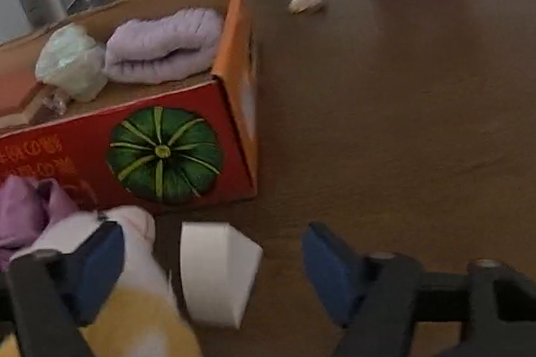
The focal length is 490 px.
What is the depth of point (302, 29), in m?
0.43
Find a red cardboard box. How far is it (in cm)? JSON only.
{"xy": [200, 121], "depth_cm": 22.8}
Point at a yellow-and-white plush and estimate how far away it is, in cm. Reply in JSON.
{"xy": [139, 324], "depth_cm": 13.4}
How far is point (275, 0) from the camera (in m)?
0.52
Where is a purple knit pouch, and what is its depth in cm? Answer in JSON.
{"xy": [179, 45], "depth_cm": 38.8}
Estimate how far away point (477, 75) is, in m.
0.28
